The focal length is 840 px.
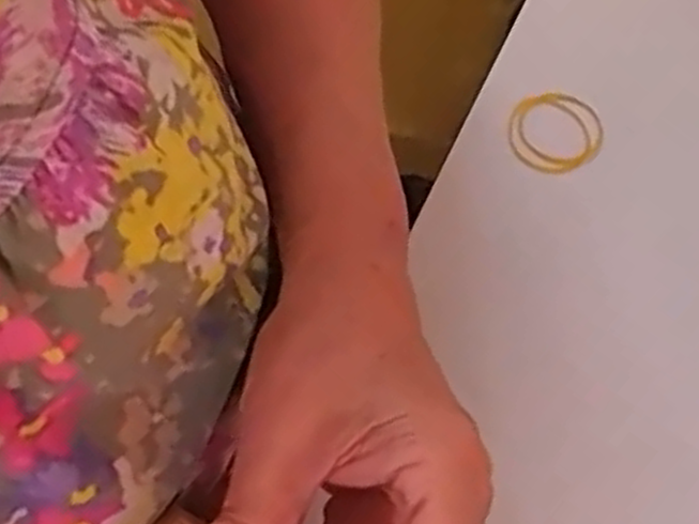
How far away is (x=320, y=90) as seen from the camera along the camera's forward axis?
0.941ft

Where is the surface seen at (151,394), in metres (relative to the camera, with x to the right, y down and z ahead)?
(-0.056, 0.038, 0.248)

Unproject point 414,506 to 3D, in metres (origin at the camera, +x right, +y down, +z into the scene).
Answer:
(0.017, 0.062, 0.210)

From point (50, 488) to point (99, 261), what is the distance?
0.195 ft

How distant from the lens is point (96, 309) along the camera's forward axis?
0.683ft

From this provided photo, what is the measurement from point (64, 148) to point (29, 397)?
0.062 metres

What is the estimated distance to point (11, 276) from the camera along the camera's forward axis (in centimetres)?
19.3

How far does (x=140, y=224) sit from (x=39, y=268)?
1.10 inches

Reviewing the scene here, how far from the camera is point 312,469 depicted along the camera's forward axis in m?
0.222

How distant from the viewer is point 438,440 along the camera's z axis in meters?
0.220

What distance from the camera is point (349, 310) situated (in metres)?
0.244

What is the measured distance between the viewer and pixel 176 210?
224 millimetres

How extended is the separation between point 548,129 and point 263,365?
0.758 feet

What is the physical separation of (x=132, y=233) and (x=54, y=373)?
0.126 feet

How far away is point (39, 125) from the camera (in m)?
0.185

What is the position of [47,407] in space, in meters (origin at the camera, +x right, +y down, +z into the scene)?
(-0.074, 0.036, 0.215)

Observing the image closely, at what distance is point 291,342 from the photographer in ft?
0.777
